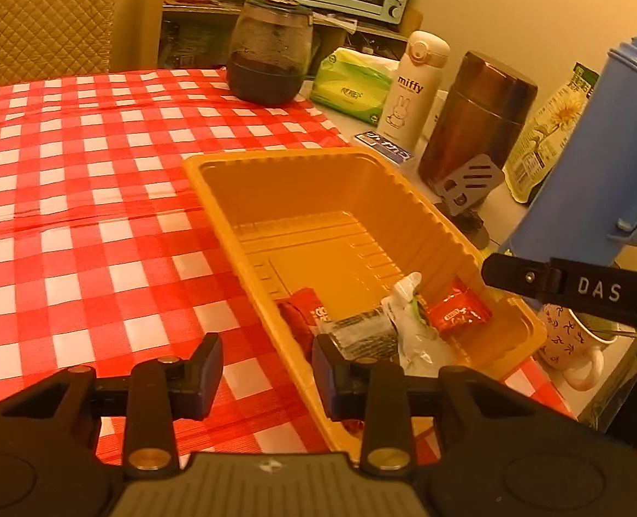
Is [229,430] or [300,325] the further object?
[300,325]

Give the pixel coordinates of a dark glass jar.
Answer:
(269, 57)

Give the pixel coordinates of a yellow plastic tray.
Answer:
(225, 193)

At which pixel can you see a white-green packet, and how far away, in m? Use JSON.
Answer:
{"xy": [411, 330], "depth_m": 0.302}

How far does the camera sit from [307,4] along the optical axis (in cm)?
110.3

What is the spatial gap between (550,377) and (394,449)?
375mm

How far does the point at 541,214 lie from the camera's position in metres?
0.412

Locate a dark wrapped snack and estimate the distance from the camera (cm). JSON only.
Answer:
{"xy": [359, 330], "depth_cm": 28.5}

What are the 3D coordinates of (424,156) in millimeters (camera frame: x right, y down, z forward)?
(155, -145, 567)

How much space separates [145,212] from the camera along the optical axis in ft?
1.170

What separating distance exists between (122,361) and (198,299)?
8.0 centimetres

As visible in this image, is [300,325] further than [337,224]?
No

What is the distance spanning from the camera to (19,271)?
266 mm

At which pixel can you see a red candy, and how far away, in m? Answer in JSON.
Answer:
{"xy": [458, 316], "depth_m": 0.321}

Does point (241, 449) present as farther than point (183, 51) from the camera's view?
No

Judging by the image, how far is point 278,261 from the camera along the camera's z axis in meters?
0.364

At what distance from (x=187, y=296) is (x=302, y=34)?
443 millimetres

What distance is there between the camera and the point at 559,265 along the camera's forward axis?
15.0 centimetres

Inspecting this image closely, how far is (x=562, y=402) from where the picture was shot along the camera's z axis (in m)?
0.328

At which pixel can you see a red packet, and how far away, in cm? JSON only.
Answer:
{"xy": [307, 313], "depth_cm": 29.5}

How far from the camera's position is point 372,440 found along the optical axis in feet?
0.226

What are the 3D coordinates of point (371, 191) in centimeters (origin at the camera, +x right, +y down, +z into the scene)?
(5.7, -7.1, 42.9)

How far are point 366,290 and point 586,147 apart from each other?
277mm
